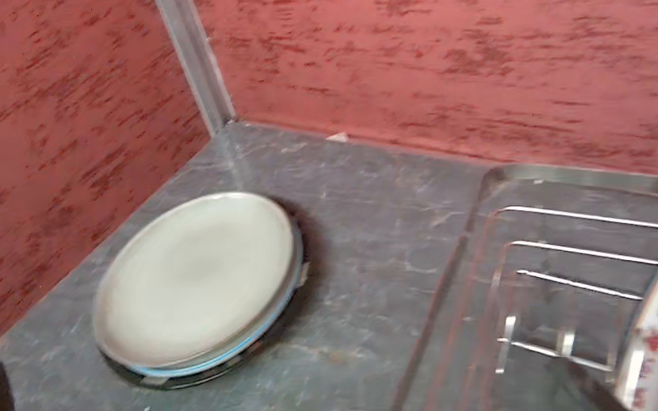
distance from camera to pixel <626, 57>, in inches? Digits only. 19
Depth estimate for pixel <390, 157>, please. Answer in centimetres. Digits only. 66
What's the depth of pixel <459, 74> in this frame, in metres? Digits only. 0.58
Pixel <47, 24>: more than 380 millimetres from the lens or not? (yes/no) yes
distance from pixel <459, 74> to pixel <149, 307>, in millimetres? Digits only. 390
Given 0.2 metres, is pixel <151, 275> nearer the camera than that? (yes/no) no
